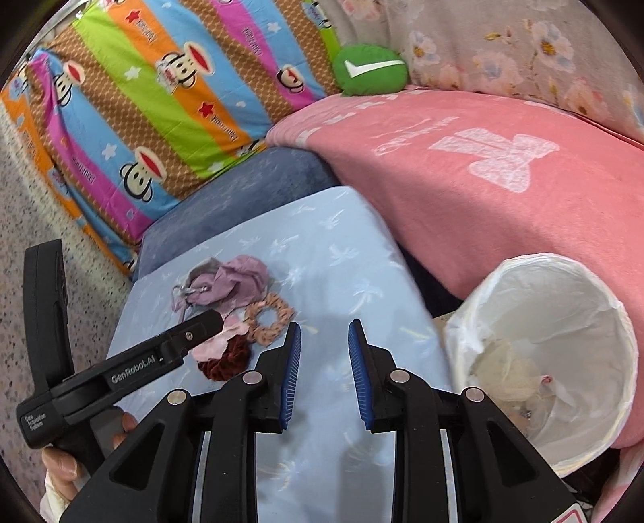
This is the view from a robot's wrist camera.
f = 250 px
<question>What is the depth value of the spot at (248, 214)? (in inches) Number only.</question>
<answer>27.7</answer>
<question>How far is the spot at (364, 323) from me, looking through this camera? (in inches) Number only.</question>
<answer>10.8</answer>
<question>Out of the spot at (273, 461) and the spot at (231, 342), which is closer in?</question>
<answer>spot at (273, 461)</answer>
